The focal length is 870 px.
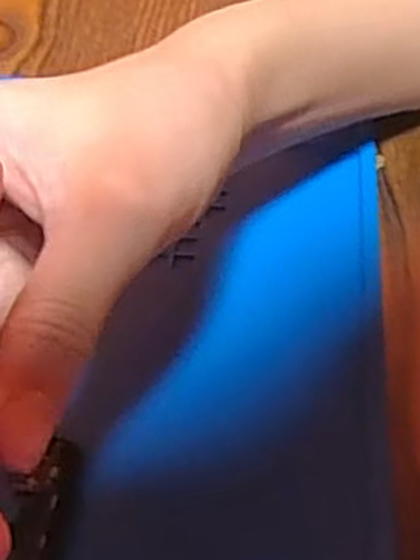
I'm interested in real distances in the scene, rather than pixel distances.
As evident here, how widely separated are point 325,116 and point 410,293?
0.062 m

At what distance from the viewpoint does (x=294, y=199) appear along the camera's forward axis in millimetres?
298

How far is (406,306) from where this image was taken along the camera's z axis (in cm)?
26.8

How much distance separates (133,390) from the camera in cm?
24.2

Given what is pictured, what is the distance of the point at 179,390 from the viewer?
0.242 m

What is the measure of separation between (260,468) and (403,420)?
0.137 ft

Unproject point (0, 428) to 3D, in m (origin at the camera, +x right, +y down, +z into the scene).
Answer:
(-0.037, 0.027, 0.164)

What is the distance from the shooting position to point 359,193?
0.993 feet

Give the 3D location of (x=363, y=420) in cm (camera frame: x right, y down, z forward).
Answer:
(4.2, 3.8, 23.6)

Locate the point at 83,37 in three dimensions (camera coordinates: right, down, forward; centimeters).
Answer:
(-5.3, -10.4, 37.5)

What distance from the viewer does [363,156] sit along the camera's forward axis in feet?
1.028

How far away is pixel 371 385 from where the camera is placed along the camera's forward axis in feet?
0.797

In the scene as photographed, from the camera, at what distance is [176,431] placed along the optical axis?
0.235 meters

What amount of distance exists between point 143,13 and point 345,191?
5.76 inches

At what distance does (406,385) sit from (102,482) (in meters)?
0.087

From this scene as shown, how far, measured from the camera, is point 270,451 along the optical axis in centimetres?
23.1
